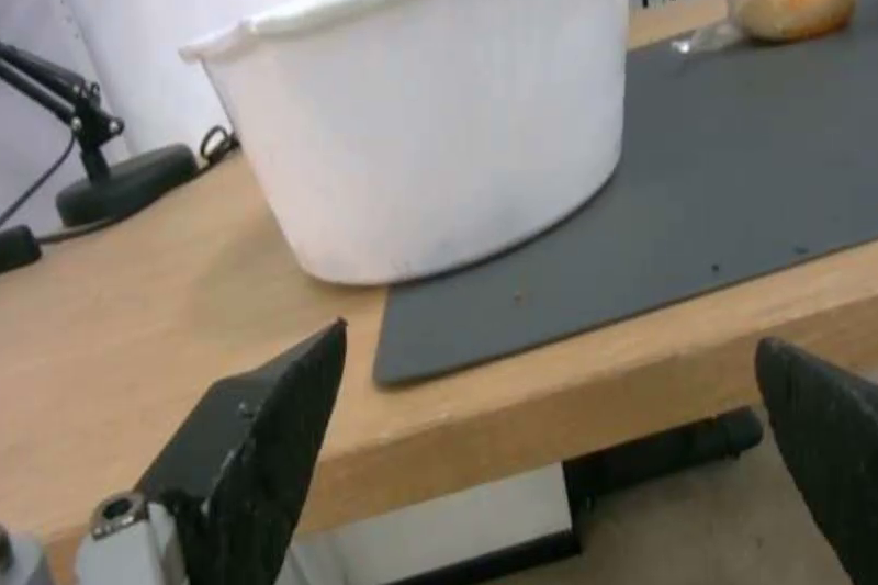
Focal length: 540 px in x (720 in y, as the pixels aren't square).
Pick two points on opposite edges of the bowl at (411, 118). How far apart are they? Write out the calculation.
Physical size ~ 17.9 cm
Opposite edges: (259, 180), (626, 32)
Size in the image = sqrt((626 - 259)**2 + (180 - 32)**2) = 396 px
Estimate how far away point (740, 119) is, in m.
0.300
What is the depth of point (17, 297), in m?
0.421
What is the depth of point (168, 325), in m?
0.298
